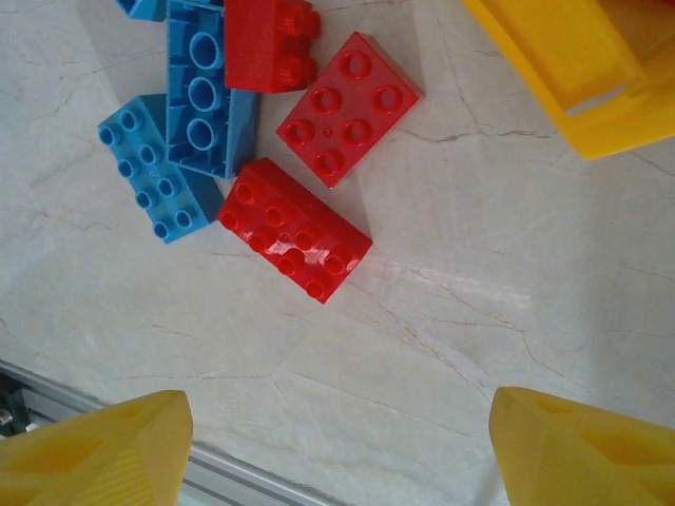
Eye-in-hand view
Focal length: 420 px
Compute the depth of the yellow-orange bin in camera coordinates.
Estimated at 10.7 cm.

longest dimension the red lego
My estimate is 6.1 cm.

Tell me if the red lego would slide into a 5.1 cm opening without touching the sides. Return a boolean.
true

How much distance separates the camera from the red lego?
About 17.2 cm.

